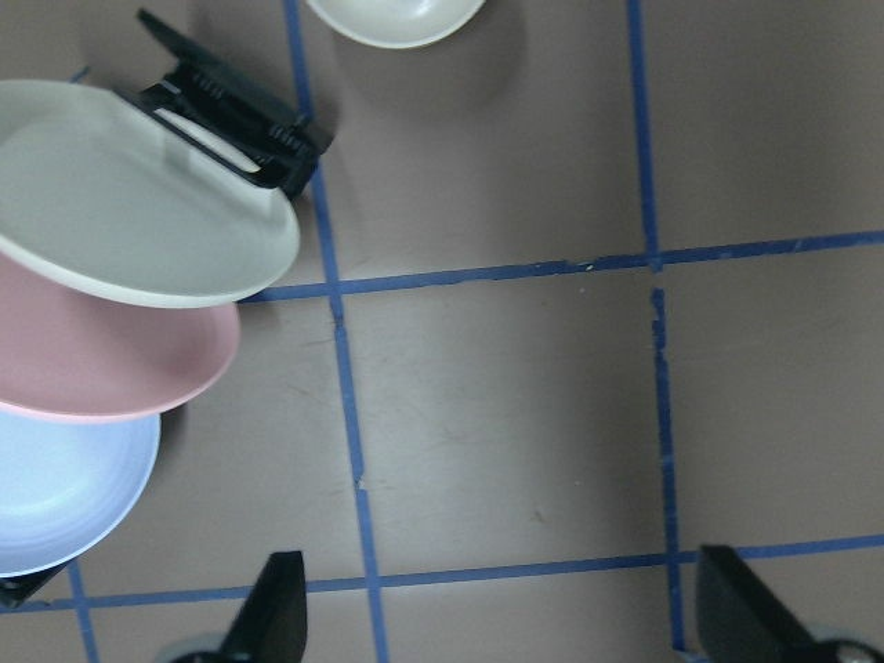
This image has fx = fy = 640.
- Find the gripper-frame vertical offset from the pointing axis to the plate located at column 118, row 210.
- It's 11 centimeters up.
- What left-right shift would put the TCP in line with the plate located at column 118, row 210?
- Probably 21 centimeters left.
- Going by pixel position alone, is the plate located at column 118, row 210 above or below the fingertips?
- The plate located at column 118, row 210 appears above the fingertips in the image.
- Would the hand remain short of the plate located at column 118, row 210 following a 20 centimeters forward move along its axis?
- yes
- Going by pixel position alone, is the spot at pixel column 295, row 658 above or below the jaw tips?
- The spot at pixel column 295, row 658 appears below the jaw tips in the image.
